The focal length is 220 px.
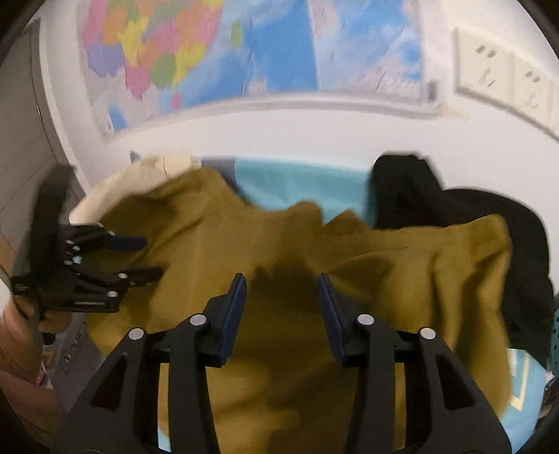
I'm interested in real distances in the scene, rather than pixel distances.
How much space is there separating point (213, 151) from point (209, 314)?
0.353 metres

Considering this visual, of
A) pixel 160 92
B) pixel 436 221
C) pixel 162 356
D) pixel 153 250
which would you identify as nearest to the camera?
pixel 162 356

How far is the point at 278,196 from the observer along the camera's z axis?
1.168ft

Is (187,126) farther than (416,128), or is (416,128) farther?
(187,126)

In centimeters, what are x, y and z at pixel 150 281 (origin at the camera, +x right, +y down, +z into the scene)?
(-14.4, 5.9, 20.2)

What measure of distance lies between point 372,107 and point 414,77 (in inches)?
2.85

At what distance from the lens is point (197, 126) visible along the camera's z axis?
35.0cm

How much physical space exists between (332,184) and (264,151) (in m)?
0.126

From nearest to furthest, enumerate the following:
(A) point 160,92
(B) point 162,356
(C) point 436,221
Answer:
(B) point 162,356, (C) point 436,221, (A) point 160,92

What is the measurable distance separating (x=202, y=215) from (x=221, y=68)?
23.1 cm

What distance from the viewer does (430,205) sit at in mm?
184

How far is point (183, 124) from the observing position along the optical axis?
1.186 ft

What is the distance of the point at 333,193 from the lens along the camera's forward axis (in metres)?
0.311

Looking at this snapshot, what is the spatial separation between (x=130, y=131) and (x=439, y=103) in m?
0.669

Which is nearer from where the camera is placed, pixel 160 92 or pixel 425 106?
pixel 425 106

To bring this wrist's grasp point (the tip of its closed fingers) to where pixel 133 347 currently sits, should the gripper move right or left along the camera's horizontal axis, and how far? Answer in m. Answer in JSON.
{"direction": "left", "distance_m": 0.053}

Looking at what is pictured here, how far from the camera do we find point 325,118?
26.2 cm

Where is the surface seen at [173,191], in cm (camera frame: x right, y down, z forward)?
(-15.9, -5.3, 28.5)

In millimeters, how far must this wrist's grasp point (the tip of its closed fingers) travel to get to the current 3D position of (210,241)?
126

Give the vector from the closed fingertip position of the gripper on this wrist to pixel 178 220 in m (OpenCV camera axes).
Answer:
(-0.135, -0.045, 0.128)

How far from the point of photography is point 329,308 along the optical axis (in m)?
0.088

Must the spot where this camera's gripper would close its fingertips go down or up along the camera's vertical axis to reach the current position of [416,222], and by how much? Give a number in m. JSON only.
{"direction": "up", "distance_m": 0.042}

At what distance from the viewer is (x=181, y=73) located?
0.280 m

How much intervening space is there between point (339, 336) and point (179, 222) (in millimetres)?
244

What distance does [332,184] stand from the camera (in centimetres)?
30.5

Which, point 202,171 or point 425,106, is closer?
point 425,106

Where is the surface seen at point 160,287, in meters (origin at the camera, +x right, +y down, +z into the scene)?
(-0.130, 0.064, 0.199)
